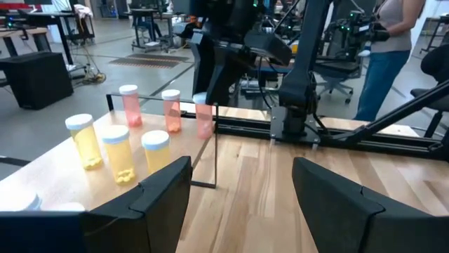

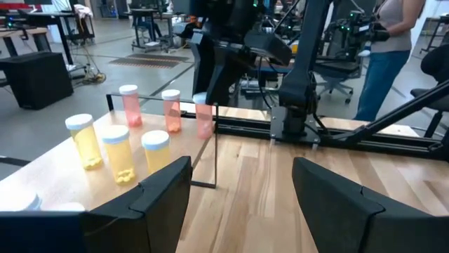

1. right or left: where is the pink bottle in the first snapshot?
Left
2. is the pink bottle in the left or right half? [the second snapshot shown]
Left
